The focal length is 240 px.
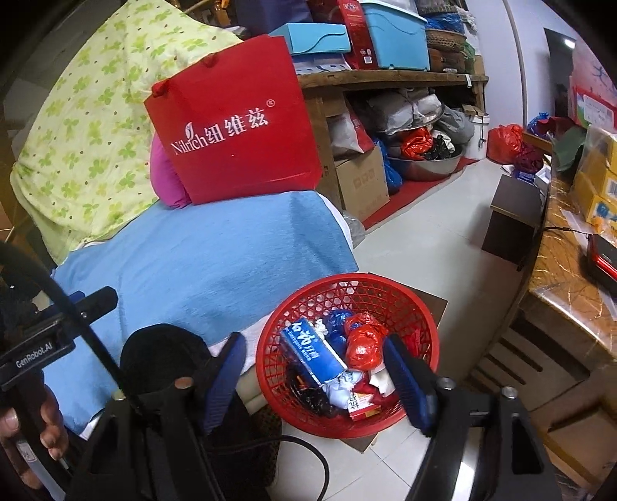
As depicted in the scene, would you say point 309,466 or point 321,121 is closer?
point 309,466

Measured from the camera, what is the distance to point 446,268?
2.421 ft

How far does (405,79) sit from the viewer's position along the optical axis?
0.645 m

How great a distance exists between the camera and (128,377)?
18.8cm

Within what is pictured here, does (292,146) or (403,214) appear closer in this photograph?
(292,146)

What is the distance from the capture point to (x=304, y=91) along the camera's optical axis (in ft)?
1.712

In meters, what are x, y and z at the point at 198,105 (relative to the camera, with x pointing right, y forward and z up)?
(-0.201, 0.311, 0.297)

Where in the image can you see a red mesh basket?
(347, 283)

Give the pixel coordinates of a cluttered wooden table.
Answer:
(571, 293)

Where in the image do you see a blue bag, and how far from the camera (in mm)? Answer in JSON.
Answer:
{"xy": [336, 325], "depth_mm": 362}

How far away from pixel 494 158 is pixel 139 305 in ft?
6.711

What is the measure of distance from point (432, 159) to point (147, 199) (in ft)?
4.659

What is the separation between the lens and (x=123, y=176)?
0.824m

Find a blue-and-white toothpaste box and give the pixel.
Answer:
(312,351)

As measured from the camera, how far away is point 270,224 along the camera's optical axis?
15.58 inches

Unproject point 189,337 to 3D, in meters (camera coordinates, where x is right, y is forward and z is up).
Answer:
(-0.151, 0.258, -0.082)

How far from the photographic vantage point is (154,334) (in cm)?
23.8

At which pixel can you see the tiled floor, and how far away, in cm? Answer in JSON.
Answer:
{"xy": [432, 239], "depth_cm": 85.3}

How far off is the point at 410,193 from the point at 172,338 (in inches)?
47.07

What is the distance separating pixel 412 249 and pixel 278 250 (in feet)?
2.125

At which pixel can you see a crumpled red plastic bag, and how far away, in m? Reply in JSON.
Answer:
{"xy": [363, 343], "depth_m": 0.291}

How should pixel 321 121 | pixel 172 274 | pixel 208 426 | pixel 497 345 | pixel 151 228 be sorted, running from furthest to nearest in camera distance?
pixel 321 121
pixel 151 228
pixel 172 274
pixel 497 345
pixel 208 426

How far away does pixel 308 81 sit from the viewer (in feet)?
1.613
